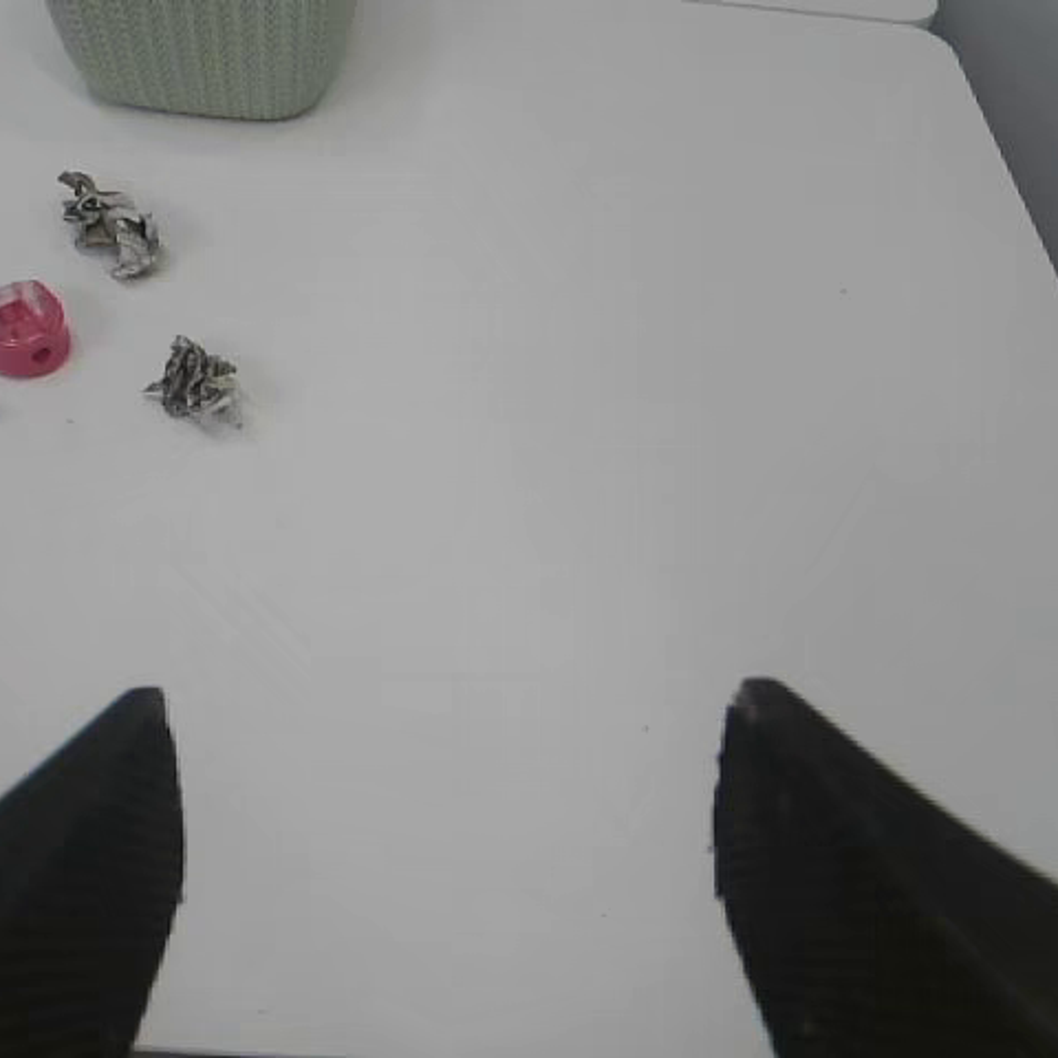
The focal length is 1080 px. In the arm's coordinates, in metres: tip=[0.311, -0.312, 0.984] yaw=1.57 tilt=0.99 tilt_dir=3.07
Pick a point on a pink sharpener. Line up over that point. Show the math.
Pink sharpener: pixel (14, 329)
Where the gripper would land: (353, 999)
Gap right in the image: about -0.140 m
Gap up in the image: about 0.246 m
Image right, in the arm's axes = (cos(yaw), sin(yaw)) = (cos(1.57), sin(1.57)) = (0.001, 1.000)
Image up, in the arm's axes = (-sin(yaw), cos(yaw)) = (-1.000, 0.001)
Move = gap right * image right + gap up * image up = -0.140 * (0.001, 1.000) + 0.246 * (-1.000, 0.001) = (-0.246, -0.140) m
Goal = tip + move = (0.311, -0.312) + (-0.246, -0.140) = (0.065, -0.452) m
Distance to move = sqrt((-0.246)^2 + (-0.140)^2) = 0.283 m
Lined up to begin with (within 0.02 m)? 0.283 >= 0.02, so no
